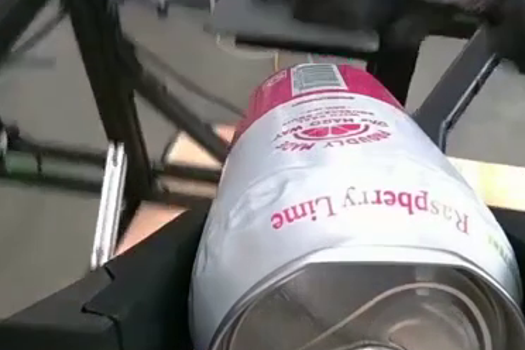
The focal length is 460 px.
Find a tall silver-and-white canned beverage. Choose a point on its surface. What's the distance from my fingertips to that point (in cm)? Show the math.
Where the fingertips would meet: at (357, 225), depth ≈ 10.9 cm
Tall silver-and-white canned beverage: at (356, 282), depth ≈ 6.9 cm
Forward = object depth − fingertip depth = 6.9 − 10.9 = -4.0 cm
Right of the fingertips ≈ -0.4 cm
Down from the fingertips ≈ 0.2 cm
Total distance = √(forward² + right² + down²) = √((-4.0)² + (-0.4)² + 0.2²) = 4.0 cm
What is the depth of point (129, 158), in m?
0.593
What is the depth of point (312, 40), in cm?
91.6
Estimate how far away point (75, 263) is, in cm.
153.5
